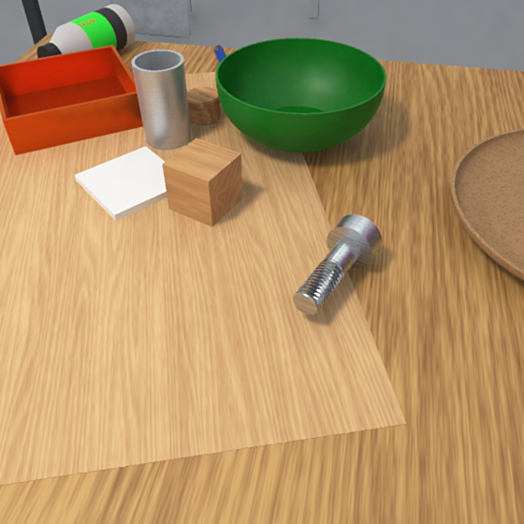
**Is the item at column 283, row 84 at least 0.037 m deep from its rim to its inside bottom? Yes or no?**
yes

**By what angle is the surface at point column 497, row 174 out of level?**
about 12 degrees

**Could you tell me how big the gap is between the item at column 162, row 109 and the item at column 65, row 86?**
about 0.011 m

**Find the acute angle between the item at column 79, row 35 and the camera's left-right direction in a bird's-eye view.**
about 56 degrees

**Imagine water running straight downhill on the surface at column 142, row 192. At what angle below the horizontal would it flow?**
about 0 degrees

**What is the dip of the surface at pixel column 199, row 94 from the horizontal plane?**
about 0 degrees

